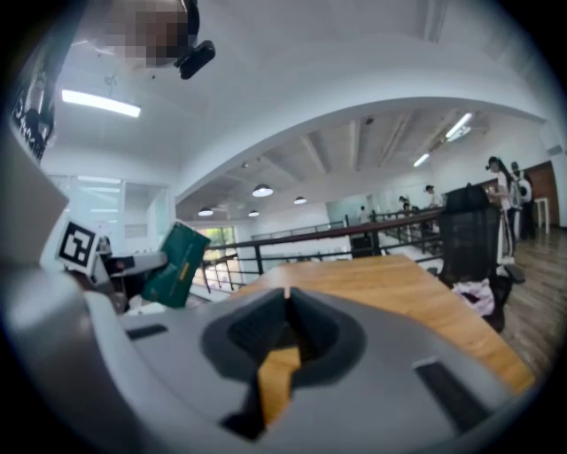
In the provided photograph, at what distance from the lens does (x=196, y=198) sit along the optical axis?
552.6 centimetres

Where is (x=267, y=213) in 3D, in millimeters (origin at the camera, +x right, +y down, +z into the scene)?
(-1172, -607, 7593)

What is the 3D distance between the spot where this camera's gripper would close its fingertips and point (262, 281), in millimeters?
796

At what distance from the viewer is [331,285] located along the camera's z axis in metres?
0.612

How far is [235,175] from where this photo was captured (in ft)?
16.011

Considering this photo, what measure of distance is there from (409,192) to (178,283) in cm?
742.9

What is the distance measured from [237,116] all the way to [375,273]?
246.9 cm

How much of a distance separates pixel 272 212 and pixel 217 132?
5698 millimetres

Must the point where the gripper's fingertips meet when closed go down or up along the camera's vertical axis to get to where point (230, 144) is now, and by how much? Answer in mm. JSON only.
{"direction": "up", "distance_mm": 1200}

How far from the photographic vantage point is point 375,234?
1.042 m

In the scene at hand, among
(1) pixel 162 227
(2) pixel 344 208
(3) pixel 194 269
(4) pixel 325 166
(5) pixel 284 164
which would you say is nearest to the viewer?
(3) pixel 194 269

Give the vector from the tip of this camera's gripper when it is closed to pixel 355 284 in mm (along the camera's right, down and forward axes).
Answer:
(335, 238, 465)

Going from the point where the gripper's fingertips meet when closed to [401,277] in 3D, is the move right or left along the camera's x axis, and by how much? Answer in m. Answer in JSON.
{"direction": "right", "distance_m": 0.543}

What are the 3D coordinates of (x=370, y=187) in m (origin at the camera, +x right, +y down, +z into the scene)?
(3.833, -1.672, 5.480)

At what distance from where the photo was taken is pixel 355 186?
18.918 feet

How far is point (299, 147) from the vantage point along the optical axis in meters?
4.085

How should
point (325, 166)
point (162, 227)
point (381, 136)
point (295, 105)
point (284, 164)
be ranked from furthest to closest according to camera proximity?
point (325, 166), point (284, 164), point (381, 136), point (162, 227), point (295, 105)

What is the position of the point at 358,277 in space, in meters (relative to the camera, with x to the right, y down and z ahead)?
(0.378, 0.284, 0.638)

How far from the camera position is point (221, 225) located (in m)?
6.268

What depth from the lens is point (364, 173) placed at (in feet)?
18.310

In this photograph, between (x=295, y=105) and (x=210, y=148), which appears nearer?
(x=295, y=105)

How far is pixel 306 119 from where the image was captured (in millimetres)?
1190

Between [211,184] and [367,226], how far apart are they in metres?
6.194

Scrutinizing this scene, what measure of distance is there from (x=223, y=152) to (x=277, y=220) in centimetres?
572.1

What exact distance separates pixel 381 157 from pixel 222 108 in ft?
19.343

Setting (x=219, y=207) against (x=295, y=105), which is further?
(x=219, y=207)

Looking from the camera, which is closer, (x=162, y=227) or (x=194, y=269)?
(x=194, y=269)
